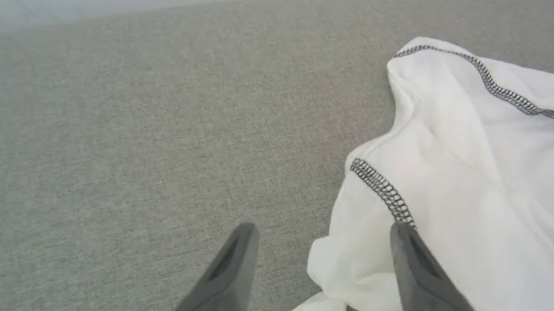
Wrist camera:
Depth of point 7,161 from the viewer, in centimeters? Just the number.
Answer:
21.2
How far does point 500,30 lie from the point of view of this shot, in centimeters? Just the number.
Answer:
30.7
Looking at this photo, what's the depth of point 140,276, in centimeters? Just the number.
Answer:
16.7
Seen from the camera, which is farther off, point 370,12 or point 238,218?
Answer:
point 370,12
Determine the distance from point 370,12 to point 254,190. (in centimeters) Just the number.
Answer:
22.4
